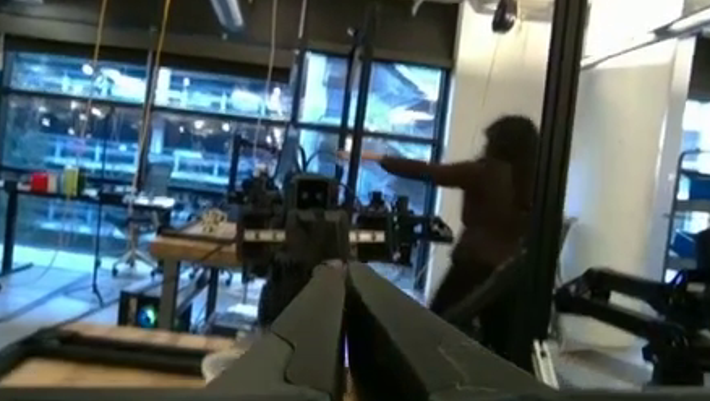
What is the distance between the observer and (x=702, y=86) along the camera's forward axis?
4.987 m

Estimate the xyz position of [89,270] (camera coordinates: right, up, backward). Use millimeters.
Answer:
(-2603, -685, -4900)

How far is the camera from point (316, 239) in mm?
584

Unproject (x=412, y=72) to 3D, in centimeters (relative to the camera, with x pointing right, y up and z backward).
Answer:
(53.8, 124.1, -516.7)

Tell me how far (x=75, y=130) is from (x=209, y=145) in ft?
4.354

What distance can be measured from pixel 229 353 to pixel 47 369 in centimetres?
26.9

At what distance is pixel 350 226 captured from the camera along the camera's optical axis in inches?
25.13

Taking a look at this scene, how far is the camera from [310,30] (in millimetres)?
5077

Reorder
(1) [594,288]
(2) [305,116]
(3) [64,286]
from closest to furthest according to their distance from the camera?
1. (1) [594,288]
2. (3) [64,286]
3. (2) [305,116]

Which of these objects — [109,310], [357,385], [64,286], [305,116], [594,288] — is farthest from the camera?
[305,116]

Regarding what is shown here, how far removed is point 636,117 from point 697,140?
2.837ft

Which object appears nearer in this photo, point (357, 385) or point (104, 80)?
point (357, 385)

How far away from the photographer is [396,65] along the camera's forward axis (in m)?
5.157

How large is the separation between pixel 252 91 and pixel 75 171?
1.860 meters

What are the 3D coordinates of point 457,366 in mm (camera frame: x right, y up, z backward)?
(12, -20, -66)

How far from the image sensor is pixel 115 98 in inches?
192.88

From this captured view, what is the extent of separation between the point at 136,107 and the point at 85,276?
1698 millimetres

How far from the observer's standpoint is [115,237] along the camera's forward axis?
4929mm

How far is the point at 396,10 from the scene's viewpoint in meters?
5.158

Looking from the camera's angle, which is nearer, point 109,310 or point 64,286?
point 109,310

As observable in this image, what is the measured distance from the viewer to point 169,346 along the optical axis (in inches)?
32.17

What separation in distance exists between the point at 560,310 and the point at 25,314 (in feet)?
12.493
